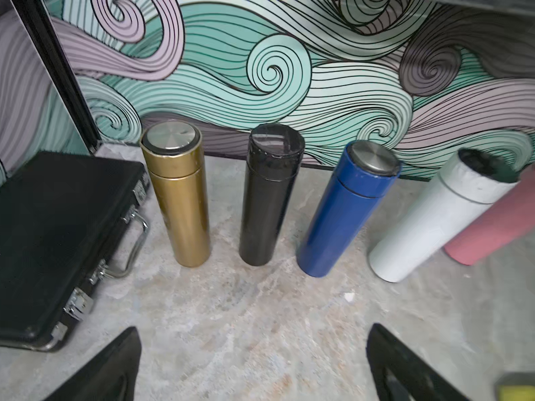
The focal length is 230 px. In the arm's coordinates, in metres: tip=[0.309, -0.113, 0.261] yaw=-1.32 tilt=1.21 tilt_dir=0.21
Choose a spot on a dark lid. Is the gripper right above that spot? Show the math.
Dark lid: at (276, 144)
Spot straight below the gripper: (231, 391)
Gap right in the picture ≈ 0.029 m
Gap up in the picture ≈ 0.181 m
Picture right, in the arm's axes = (cos(yaw), sin(yaw)) = (cos(-1.32), sin(-1.32)) = (0.248, -0.969)
Picture up, in the arm's axes = (-sin(yaw), cos(yaw)) = (0.969, 0.248)
Move = gap right × picture right + gap up × picture up = 0.029 × (0.248, -0.969) + 0.181 × (0.969, 0.248) = (0.183, 0.017) m
Target = tip + move = (0.309, -0.113) + (0.183, 0.017) = (0.492, -0.096) m
Length of the move = √(0.183² + 0.017²) = 0.184 m
Lined up (within 0.02 m)? 0.184 ≥ 0.02, so no
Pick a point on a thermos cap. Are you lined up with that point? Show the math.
Thermos cap: at (172, 139)
Spot straight below the gripper: (231, 391)
Gap right in the picture ≈ -0.080 m
Gap up in the picture ≈ 0.175 m
Picture right, in the arm's axes = (cos(yaw), sin(yaw)) = (cos(-1.32), sin(-1.32)) = (0.248, -0.969)
Picture up, in the arm's axes = (-sin(yaw), cos(yaw)) = (0.969, 0.248)
Move = gap right × picture right + gap up × picture up = -0.080 × (0.248, -0.969) + 0.175 × (0.969, 0.248) = (0.150, 0.121) m
Target = tip + move = (0.309, -0.113) + (0.150, 0.121) = (0.459, 0.008) m
Length of the move = √(0.150² + 0.121²) = 0.193 m
Lined up (within 0.02 m)? 0.193 ≥ 0.02, so no
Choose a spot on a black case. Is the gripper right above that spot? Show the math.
Black case: at (20, 266)
Spot straight below the gripper: (231, 391)
Gap right in the picture ≈ -0.285 m
Gap up in the picture ≈ 0.115 m
Picture right, in the arm's axes = (cos(yaw), sin(yaw)) = (cos(-1.32), sin(-1.32)) = (0.248, -0.969)
Picture up, in the arm's axes = (-sin(yaw), cos(yaw)) = (0.969, 0.248)
Move = gap right × picture right + gap up × picture up = -0.285 × (0.248, -0.969) + 0.115 × (0.969, 0.248) = (0.041, 0.305) m
Target = tip + move = (0.309, -0.113) + (0.041, 0.305) = (0.350, 0.192) m
Length of the move = √(0.041² + 0.305²) = 0.308 m
Lined up (within 0.02 m)? 0.308 ≥ 0.02, so no
